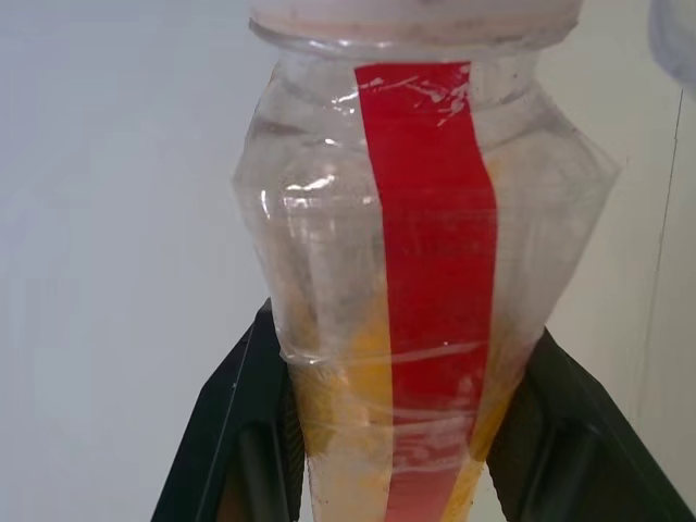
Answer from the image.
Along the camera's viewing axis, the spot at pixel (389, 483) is 2.9 in out.
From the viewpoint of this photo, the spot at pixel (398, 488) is 2.9 in away.
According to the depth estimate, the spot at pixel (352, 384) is 2.5 in from the camera.
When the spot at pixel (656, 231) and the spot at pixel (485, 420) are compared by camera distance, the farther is the spot at pixel (656, 231).
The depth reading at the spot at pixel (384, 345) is 2.4 in.
